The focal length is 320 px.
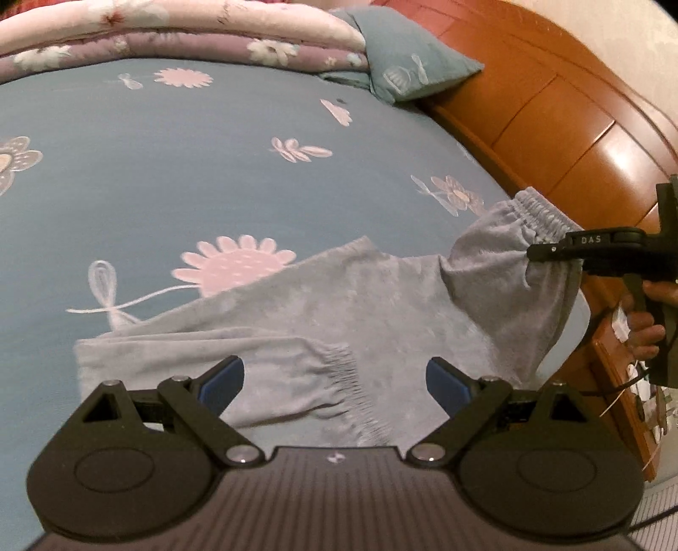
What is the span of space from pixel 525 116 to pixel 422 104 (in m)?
0.428

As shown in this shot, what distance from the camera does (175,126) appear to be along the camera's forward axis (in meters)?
0.444

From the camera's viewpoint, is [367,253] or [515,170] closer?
[367,253]

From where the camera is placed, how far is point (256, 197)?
0.413 meters

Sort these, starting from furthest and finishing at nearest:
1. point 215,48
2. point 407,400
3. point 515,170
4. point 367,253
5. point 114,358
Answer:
point 515,170, point 215,48, point 367,253, point 407,400, point 114,358

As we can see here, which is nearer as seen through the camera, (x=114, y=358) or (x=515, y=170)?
(x=114, y=358)

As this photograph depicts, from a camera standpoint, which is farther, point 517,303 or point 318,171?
point 318,171

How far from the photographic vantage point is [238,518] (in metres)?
0.042

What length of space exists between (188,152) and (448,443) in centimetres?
49.7

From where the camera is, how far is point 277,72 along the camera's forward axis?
0.787 meters

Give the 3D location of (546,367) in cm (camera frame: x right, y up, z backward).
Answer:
(36.6, -13.9, -45.2)

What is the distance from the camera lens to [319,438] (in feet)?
0.817

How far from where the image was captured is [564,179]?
27.78 inches

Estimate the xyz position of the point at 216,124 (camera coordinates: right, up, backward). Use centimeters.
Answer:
(-21.6, 29.6, -49.0)

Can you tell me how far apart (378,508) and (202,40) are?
1012 millimetres

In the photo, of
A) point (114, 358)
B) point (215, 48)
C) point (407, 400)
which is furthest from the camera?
point (215, 48)

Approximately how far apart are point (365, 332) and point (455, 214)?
422 millimetres

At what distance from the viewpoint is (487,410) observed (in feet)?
0.243

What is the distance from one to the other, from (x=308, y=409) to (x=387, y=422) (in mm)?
81

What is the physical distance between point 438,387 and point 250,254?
0.281 meters

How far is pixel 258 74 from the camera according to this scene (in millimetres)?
721

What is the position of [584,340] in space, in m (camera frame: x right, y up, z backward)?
(0.633, -0.135, -0.617)

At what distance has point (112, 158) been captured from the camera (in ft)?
1.142
